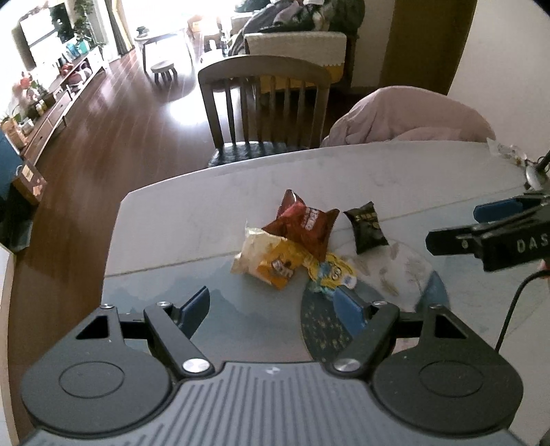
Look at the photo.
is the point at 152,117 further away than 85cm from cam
yes
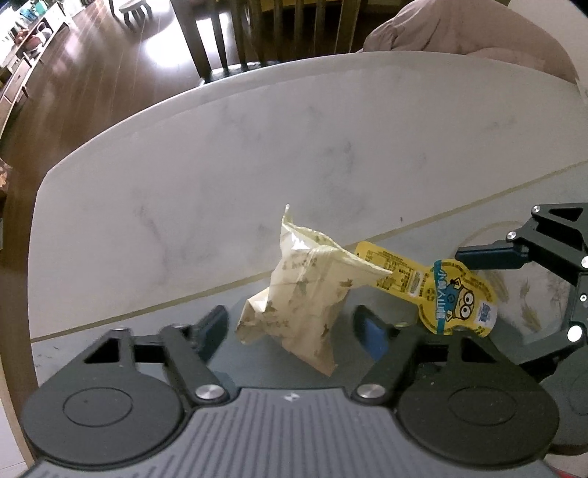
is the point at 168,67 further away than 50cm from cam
yes
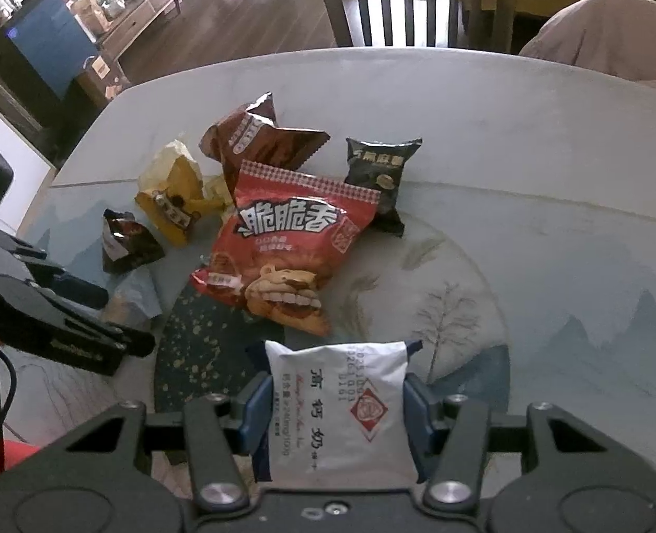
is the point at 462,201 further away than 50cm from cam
no
